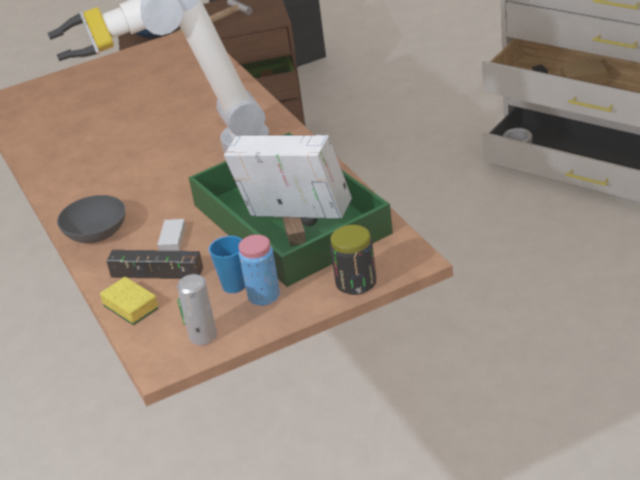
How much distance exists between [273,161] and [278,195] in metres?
0.092

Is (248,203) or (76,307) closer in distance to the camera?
(248,203)

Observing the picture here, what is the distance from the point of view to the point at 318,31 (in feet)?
15.813

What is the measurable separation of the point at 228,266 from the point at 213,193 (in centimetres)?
35.8

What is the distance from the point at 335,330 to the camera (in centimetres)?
352.2

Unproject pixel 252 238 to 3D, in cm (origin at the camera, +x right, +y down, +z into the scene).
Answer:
(-12.8, -0.3, 225.9)

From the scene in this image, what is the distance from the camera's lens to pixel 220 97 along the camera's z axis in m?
2.669

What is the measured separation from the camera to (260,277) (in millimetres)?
2253

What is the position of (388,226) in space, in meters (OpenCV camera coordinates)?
(0.139, -0.027, 2.423)

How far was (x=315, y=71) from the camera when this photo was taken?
481.6cm

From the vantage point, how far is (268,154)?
233.6 cm

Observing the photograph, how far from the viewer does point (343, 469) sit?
10.101 ft

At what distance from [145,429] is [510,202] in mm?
1441

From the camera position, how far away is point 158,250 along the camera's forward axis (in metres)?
2.412

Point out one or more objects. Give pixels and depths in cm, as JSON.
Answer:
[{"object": "sponge", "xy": [129, 301], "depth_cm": 230.5}, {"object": "jar", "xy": [353, 260], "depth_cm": 223.8}]

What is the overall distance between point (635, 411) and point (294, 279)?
1232mm

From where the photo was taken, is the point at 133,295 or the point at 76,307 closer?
the point at 133,295
